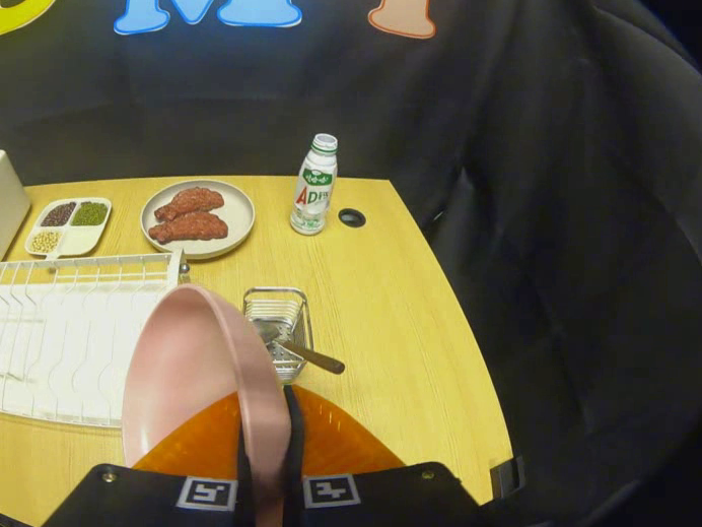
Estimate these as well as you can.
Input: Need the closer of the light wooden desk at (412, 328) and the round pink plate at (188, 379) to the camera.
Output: the round pink plate
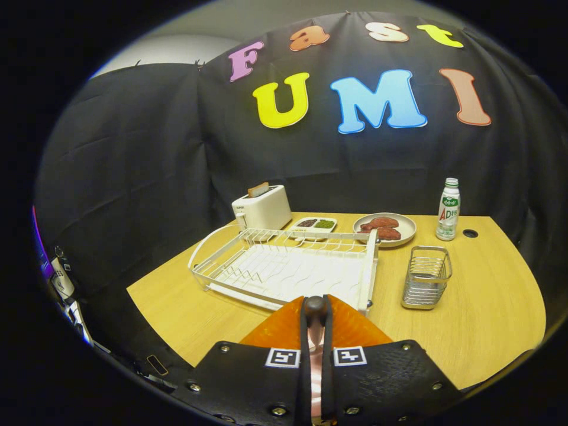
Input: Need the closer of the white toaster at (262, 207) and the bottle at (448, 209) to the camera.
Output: the bottle
